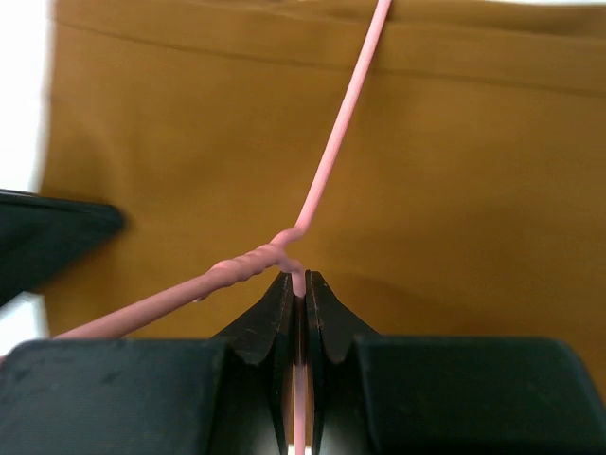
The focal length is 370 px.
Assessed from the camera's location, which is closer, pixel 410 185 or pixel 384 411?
pixel 384 411

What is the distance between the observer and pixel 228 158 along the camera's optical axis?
18.3 cm

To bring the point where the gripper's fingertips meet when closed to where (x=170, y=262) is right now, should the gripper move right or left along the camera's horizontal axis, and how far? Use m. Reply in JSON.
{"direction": "left", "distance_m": 0.066}

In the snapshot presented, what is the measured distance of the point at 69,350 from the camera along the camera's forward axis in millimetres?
34

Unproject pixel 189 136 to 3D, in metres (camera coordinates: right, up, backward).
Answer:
(-0.054, 0.044, -0.182)

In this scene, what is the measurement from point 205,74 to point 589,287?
195mm

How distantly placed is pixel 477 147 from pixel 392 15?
2.81 inches

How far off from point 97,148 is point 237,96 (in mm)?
80

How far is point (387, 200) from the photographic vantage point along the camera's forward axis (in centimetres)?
17.0

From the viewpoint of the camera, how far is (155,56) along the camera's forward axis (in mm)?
185

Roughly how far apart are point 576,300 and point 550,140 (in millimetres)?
68

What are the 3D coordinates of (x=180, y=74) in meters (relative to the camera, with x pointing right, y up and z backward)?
(-0.059, 0.075, -0.184)

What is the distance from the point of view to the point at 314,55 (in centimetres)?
17.5

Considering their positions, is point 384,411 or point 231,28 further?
point 231,28

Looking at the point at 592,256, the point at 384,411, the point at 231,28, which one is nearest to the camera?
the point at 384,411

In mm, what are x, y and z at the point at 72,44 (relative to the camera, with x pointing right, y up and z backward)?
(-123, 99, -200)

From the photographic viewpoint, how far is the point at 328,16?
0.568 ft

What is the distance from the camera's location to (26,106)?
213 millimetres

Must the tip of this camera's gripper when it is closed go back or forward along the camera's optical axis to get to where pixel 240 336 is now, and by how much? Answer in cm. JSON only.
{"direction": "back", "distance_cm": 6.8}

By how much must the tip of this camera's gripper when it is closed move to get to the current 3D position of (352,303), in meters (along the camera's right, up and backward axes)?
(0.026, -0.017, -0.031)

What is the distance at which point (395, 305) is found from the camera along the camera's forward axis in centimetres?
17.3

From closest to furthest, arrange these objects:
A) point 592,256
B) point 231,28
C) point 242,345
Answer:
1. point 242,345
2. point 592,256
3. point 231,28

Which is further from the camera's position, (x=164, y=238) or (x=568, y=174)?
(x=164, y=238)

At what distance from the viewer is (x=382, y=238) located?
172 millimetres

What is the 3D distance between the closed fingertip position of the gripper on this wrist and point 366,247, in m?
0.042

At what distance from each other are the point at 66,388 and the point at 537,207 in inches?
6.92
